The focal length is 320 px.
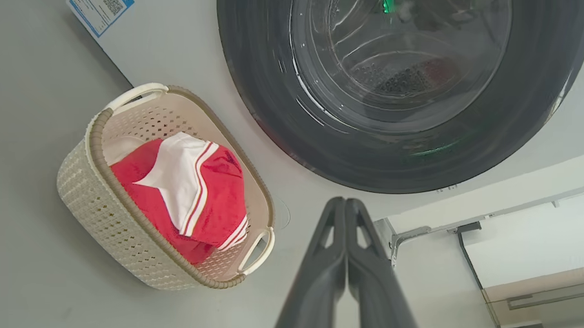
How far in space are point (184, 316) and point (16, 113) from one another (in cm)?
37.6

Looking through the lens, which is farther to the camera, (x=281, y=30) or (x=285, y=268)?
(x=285, y=268)

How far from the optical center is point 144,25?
517 millimetres

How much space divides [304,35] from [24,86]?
1.217 ft

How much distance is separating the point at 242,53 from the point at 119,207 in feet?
0.816

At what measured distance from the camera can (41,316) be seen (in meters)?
0.386

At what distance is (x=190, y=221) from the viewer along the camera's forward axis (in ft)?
1.461

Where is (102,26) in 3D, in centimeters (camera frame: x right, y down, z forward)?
(-29.5, -21.7, 53.6)

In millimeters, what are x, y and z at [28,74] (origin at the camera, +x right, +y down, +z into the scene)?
(-340, -116, 447)

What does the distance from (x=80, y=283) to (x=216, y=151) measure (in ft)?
0.790

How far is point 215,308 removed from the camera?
608mm

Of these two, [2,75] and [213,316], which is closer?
[2,75]

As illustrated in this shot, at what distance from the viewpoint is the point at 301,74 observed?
47.2 cm

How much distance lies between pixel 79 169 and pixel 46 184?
0.283 feet

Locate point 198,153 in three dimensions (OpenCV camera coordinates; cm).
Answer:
(-12.8, -1.5, 46.2)

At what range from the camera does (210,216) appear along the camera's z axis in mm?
459

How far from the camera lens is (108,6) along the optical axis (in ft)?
1.710

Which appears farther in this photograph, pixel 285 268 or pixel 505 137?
pixel 285 268

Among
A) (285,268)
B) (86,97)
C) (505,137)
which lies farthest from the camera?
(285,268)

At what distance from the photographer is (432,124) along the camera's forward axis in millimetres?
452

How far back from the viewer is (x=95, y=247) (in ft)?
1.512

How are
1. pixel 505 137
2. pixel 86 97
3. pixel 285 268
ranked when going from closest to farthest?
pixel 505 137
pixel 86 97
pixel 285 268

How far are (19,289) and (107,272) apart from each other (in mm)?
101
